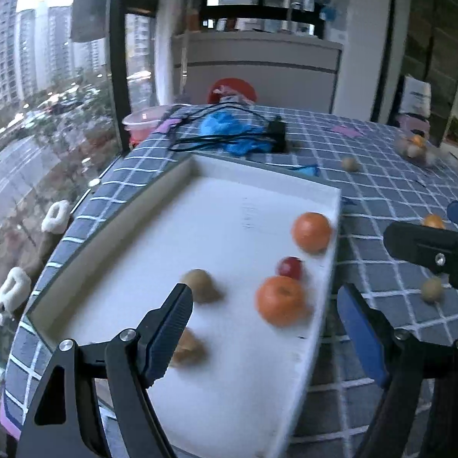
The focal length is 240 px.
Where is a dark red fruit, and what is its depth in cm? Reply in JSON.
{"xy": [290, 267], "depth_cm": 19.0}
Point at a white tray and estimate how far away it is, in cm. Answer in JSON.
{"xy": [240, 393], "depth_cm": 12.8}
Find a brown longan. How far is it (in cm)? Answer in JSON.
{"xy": [199, 279], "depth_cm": 16.8}
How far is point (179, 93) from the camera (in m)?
1.347
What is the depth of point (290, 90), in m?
1.418
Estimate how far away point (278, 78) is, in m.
1.361
